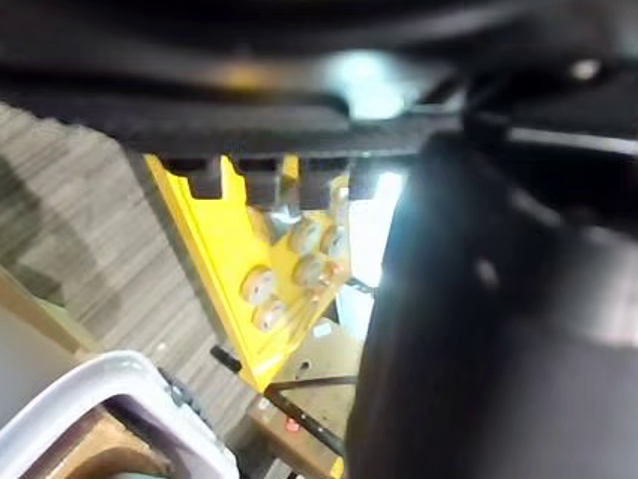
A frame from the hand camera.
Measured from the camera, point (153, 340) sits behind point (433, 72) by 124.7 cm.
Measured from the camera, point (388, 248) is 6.5 cm away.
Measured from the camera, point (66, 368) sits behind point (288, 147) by 27.3 cm.
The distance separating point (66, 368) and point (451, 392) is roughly 37.3 cm.
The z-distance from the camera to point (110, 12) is 4.5 cm.
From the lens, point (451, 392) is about 5.4 cm away.
